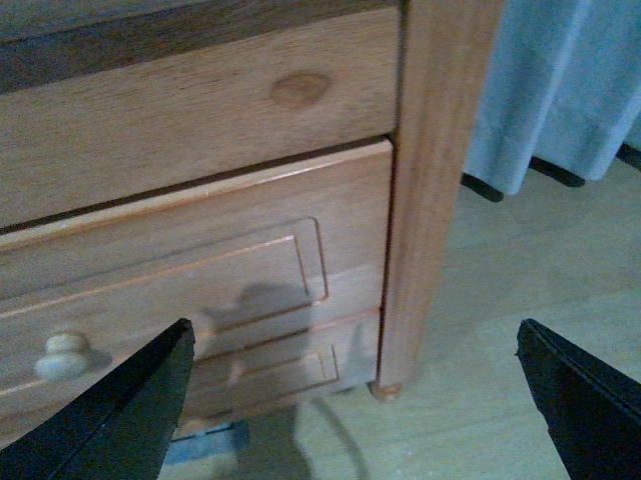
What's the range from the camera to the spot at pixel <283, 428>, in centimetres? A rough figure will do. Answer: 50 cm
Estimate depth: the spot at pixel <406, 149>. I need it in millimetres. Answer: 180 mm
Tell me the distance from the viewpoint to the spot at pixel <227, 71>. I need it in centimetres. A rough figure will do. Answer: 13 cm
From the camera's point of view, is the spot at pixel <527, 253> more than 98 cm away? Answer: no
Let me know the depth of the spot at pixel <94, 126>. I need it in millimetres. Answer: 133 mm
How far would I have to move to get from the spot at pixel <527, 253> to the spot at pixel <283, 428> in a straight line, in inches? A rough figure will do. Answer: 18 in
